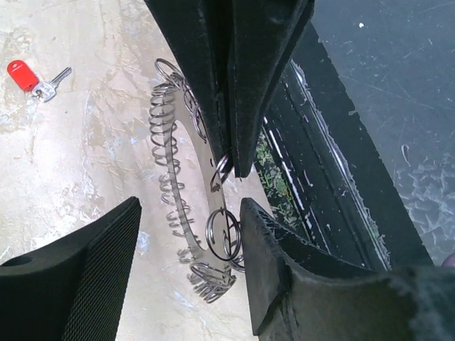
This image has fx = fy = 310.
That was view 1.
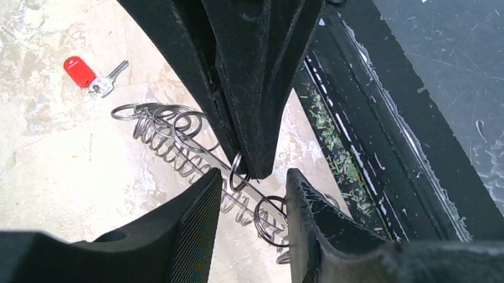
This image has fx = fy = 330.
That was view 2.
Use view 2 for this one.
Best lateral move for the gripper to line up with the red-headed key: left.
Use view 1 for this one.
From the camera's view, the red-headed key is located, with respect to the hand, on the left.
